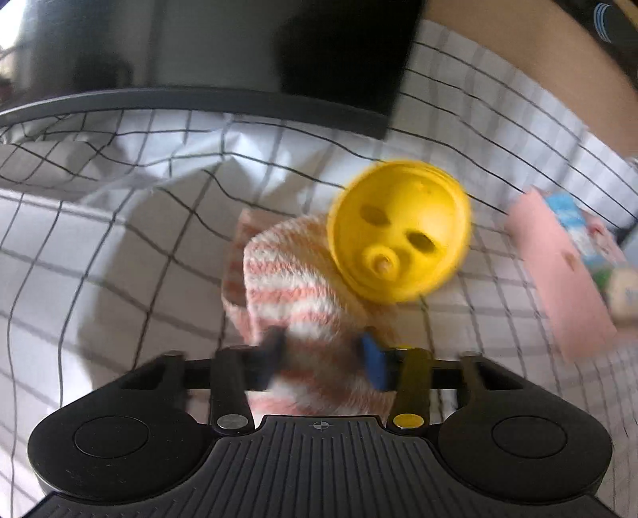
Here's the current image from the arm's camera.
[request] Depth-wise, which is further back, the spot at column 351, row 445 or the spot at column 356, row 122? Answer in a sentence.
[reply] Between the spot at column 351, row 445 and the spot at column 356, row 122, the one lying at greater depth is the spot at column 356, row 122.
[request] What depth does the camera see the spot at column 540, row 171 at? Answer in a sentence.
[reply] The z-distance from the camera to the spot at column 540, row 171 is 11.9 inches.
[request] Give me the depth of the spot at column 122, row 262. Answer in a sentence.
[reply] The spot at column 122, row 262 sits 5.4 inches from the camera.
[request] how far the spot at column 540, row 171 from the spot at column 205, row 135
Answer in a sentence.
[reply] Measured point to point, the spot at column 540, row 171 and the spot at column 205, row 135 are 15.8 inches apart.
